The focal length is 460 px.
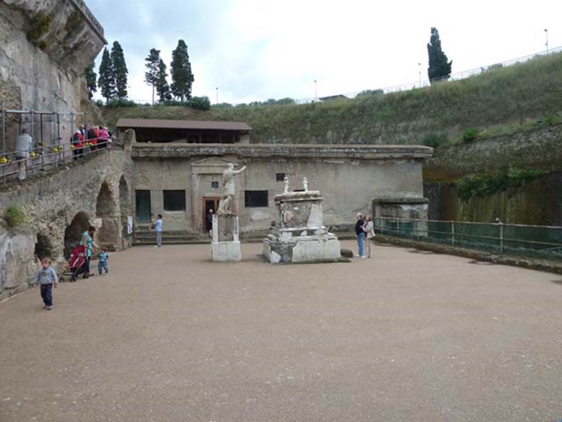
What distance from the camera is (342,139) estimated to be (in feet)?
143

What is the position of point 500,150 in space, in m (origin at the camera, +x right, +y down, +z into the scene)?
(12.81, -3.53, 26.77)

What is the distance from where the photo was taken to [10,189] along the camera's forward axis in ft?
32.5

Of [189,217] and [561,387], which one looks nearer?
[561,387]

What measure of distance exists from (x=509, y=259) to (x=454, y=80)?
34103 millimetres

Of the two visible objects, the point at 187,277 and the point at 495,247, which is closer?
the point at 187,277

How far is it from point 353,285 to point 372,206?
15215 millimetres

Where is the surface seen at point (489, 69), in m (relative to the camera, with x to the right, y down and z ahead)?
(19.22, -13.07, 42.28)

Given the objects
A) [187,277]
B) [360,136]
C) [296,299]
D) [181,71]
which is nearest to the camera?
[296,299]

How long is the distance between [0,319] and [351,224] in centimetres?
1895

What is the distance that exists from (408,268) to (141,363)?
8.87 m

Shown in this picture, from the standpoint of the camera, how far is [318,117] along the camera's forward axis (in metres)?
45.6

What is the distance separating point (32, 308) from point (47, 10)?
492 inches

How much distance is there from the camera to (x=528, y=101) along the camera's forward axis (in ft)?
112

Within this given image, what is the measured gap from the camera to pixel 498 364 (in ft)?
16.9

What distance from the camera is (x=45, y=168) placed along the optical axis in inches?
575

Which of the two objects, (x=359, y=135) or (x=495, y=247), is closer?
(x=495, y=247)

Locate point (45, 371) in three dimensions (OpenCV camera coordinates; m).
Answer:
(-2.66, 1.81, 5.17)

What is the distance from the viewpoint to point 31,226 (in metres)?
10.5

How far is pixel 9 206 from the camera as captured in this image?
380 inches

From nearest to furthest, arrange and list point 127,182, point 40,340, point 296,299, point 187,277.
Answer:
point 40,340 → point 296,299 → point 187,277 → point 127,182

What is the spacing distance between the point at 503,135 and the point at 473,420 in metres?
26.6

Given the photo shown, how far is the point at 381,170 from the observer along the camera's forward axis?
81.6 feet
